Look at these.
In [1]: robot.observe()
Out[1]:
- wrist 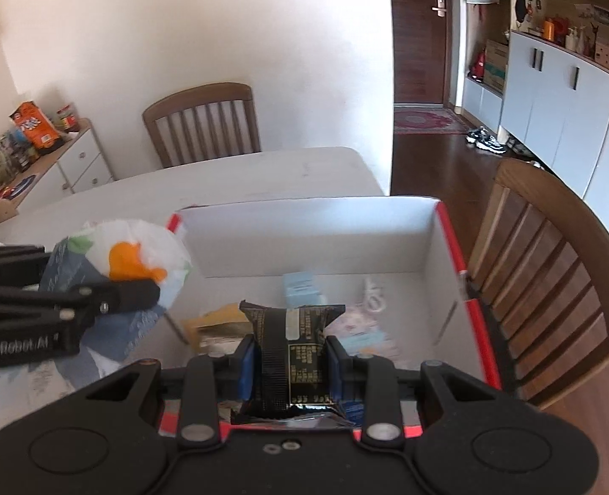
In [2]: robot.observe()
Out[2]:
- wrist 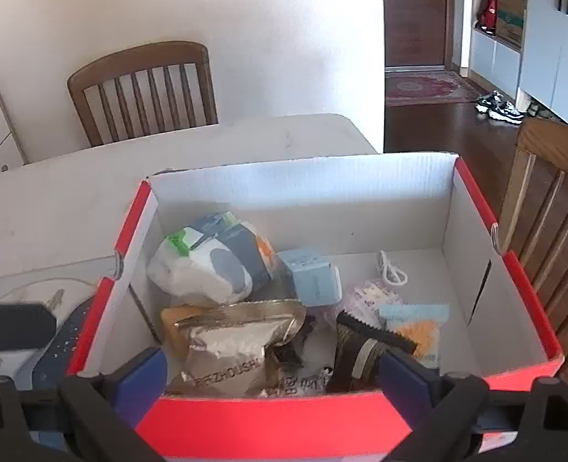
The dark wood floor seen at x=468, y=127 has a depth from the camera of 2.186 m.
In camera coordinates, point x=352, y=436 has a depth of 0.227 m.
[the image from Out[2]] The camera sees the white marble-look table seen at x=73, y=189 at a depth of 0.575 m.
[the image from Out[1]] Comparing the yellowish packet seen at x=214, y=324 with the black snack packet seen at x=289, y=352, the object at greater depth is the yellowish packet.
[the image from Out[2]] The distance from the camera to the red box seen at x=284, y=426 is 0.211 m.
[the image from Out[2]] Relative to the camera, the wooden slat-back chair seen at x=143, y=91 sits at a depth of 1.221 m.
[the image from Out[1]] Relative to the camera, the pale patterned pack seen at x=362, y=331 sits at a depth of 0.268 m.
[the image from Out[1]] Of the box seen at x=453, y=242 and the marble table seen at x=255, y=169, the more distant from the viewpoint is the marble table.
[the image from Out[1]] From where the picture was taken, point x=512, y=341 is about 0.587 m away.
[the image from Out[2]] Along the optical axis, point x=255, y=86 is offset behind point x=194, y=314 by 0.989 m.
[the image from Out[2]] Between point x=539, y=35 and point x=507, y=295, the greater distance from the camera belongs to point x=539, y=35.
